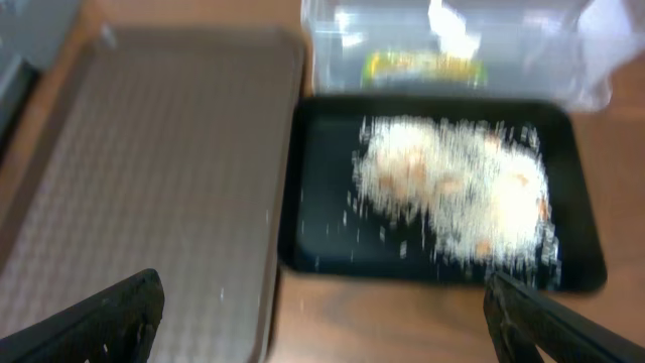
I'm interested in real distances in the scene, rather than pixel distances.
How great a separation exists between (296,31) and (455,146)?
0.25 metres

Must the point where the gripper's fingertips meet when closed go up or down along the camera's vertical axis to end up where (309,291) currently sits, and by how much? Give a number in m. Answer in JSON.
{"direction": "down", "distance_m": 0.071}

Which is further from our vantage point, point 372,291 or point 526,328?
point 372,291

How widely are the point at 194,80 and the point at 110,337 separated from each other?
38.6 centimetres

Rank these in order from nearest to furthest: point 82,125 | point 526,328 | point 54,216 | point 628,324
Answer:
point 526,328 < point 628,324 < point 54,216 < point 82,125

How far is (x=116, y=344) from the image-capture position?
0.08m

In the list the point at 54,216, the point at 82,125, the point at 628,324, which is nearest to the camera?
the point at 628,324

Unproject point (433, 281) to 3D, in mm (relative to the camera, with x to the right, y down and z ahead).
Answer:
(106, 94, 303)

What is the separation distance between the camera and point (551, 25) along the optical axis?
388mm

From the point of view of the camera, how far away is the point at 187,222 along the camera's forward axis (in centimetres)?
34.1

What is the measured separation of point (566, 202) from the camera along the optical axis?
1.006ft

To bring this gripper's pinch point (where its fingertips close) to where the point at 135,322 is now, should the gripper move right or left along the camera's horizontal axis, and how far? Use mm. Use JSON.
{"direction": "left", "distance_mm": 46}

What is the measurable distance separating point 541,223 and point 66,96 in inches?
22.21

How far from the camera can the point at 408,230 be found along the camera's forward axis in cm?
32.0

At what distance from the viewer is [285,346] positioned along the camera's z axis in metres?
0.29

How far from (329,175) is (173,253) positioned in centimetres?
17.7

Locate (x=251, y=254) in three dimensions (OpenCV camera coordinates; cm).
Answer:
(-6.7, 7.4, 32.4)

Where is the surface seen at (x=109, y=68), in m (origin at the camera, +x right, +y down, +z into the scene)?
(-0.274, -0.146, 0.423)

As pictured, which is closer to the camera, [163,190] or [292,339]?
[292,339]

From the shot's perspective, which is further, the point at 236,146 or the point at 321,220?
the point at 236,146

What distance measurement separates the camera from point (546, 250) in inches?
11.99

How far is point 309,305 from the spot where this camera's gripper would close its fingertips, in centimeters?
22.7

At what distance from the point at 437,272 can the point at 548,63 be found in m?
0.28

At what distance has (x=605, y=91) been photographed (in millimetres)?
353

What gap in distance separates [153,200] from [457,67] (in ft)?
1.19

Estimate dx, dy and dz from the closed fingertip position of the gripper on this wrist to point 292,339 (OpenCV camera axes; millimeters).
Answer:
(-24, 110, 202)

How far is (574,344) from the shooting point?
61mm
